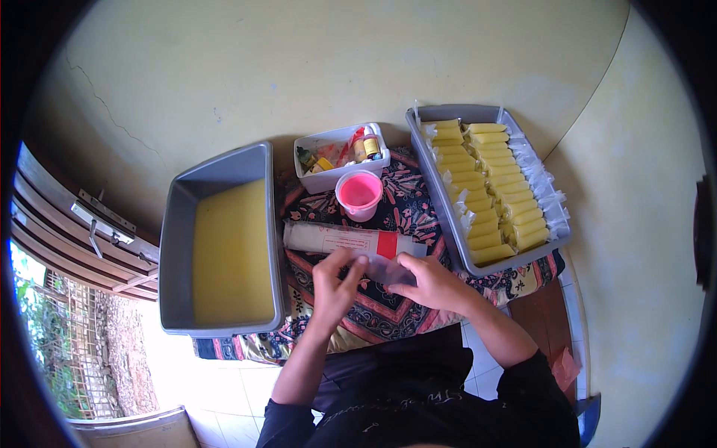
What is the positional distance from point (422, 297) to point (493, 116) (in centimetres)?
51.7

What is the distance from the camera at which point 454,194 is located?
15.81 inches

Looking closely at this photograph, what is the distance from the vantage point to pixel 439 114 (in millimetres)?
469

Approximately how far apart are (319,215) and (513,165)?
1.623 feet

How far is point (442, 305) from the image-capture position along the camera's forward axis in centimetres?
31.1

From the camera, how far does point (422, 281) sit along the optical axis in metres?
0.32

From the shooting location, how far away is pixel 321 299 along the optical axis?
0.32 m

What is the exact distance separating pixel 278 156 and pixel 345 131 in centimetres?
18.2

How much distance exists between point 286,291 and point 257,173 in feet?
0.90

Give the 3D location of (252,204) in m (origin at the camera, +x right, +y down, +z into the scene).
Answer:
(-0.261, -0.069, 0.500)

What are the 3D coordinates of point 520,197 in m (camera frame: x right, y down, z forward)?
(0.365, -0.081, 0.432)

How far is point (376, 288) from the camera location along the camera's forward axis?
0.45m

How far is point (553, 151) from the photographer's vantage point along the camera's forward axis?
71.8 centimetres

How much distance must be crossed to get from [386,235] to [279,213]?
0.813 feet

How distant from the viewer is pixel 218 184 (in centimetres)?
46.9

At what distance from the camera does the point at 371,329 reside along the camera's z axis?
417 millimetres

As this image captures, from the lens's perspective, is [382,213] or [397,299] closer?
[397,299]

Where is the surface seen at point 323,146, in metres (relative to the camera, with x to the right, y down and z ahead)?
(-0.091, -0.206, 0.515)

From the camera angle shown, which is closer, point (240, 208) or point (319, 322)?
point (319, 322)

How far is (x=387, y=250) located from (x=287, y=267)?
209 millimetres
